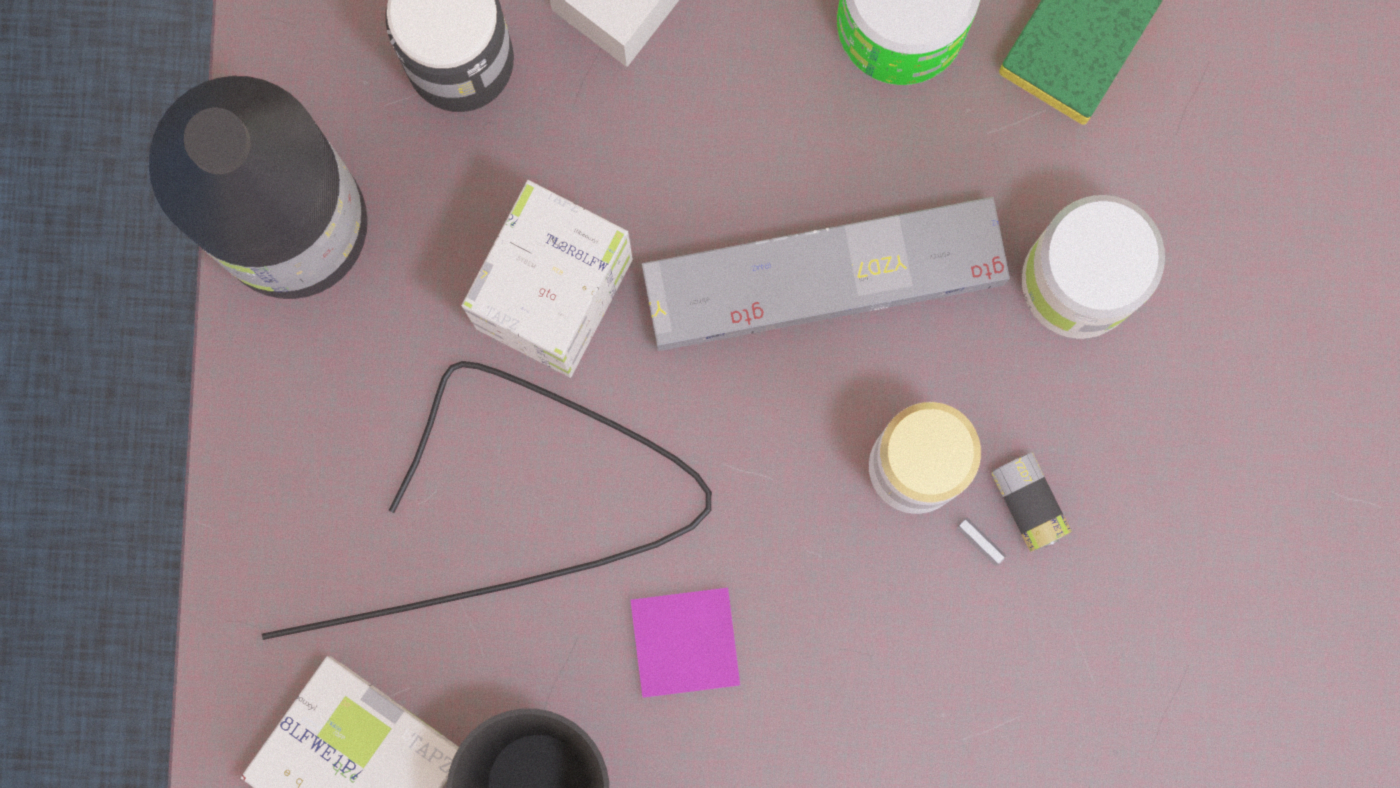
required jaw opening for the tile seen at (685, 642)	5 centimeters.
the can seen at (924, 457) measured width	5 centimeters.
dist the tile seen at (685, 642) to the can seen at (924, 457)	20 centimeters.
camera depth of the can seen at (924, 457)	186 centimeters.
